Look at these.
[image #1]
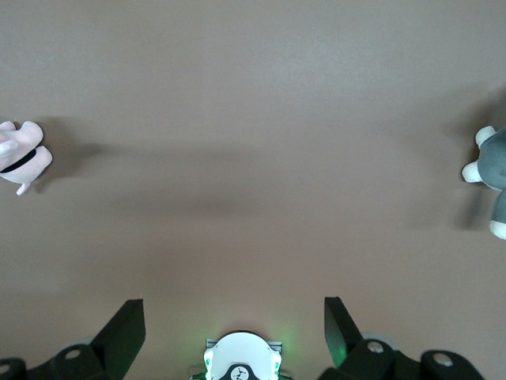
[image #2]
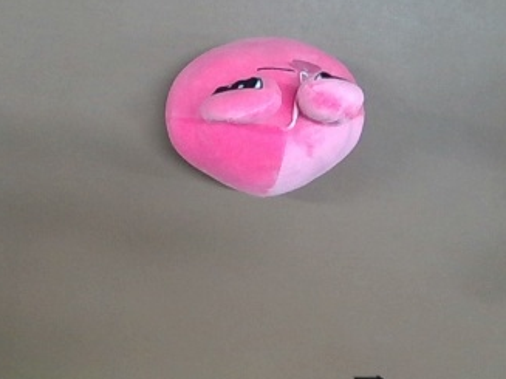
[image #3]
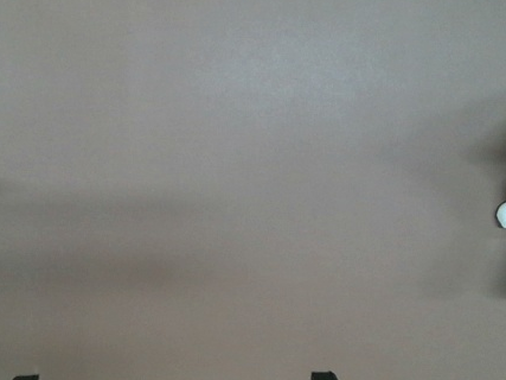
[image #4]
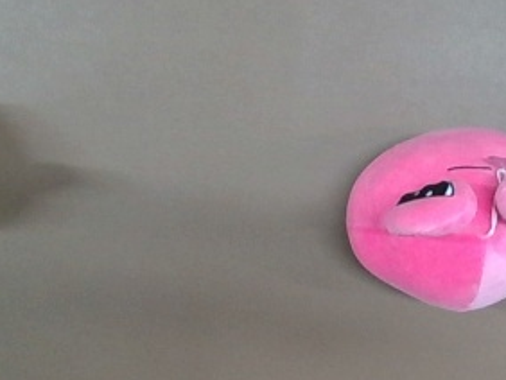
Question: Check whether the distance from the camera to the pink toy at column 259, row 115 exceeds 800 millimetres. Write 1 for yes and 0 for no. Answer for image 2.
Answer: 0

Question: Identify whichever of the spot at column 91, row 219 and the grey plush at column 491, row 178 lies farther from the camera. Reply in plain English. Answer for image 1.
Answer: Comparing the spot at column 91, row 219 with the grey plush at column 491, row 178, the object at greater depth is the spot at column 91, row 219.

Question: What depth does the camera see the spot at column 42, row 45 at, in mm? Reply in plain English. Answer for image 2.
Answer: The image puts the spot at column 42, row 45 at a depth of 632 millimetres.

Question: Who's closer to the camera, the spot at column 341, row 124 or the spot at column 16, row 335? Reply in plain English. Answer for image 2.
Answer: Between the spot at column 341, row 124 and the spot at column 16, row 335, the lens is nearest to the spot at column 341, row 124.

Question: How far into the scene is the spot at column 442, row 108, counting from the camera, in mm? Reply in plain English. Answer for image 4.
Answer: Seen from the camera, the spot at column 442, row 108 lies at a depth of 632 millimetres.

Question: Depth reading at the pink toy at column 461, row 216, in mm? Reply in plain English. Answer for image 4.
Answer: The z-distance from the camera to the pink toy at column 461, row 216 is 455 millimetres.

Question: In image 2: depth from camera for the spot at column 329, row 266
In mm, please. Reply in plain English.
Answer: Relative to the camera, the spot at column 329, row 266 sits at a depth of 695 millimetres.

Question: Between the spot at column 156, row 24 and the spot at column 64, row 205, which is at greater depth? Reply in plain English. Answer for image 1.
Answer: Seen from the camera, of the spot at column 156, row 24 and the spot at column 64, row 205 the further one is the spot at column 64, row 205.

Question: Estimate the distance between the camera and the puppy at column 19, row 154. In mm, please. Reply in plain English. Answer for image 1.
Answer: The image puts the puppy at column 19, row 154 at a depth of 547 millimetres.

